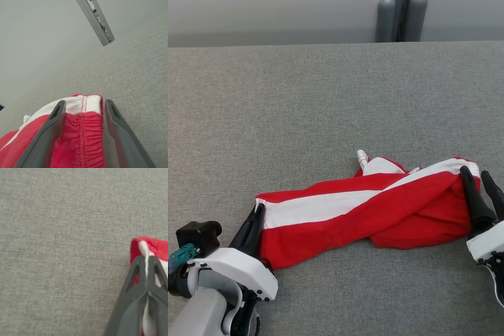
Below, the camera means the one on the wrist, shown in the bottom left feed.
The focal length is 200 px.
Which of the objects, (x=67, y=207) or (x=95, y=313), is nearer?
(x=95, y=313)

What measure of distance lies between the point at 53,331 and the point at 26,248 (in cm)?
5.0

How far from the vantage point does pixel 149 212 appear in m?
0.158

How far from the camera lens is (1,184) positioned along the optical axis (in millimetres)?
157

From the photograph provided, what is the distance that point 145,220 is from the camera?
0.153m

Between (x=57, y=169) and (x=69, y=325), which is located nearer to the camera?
(x=69, y=325)

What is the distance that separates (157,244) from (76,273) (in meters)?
0.050

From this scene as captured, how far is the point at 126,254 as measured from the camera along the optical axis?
132mm

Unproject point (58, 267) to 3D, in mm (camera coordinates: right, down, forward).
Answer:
(-13, 9, 123)

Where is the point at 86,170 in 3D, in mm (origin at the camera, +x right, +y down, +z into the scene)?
(1, -74, 183)

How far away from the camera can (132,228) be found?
0.477 ft

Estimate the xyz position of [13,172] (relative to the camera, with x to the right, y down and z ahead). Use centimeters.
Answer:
(-5.2, -6.1, 16.7)

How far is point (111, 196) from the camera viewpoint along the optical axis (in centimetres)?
16.5

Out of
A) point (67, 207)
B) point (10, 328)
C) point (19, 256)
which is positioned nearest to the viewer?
point (10, 328)

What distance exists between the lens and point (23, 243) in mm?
130

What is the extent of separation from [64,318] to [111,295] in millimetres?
26

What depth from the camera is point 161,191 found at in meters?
0.182

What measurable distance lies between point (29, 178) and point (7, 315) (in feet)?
0.337

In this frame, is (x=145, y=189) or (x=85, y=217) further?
(x=145, y=189)

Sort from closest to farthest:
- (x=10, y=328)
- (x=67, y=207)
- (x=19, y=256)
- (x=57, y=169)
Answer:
(x=10, y=328), (x=19, y=256), (x=67, y=207), (x=57, y=169)

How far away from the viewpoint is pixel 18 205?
147mm

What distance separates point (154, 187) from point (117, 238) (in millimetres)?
84

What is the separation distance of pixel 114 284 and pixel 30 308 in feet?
0.141
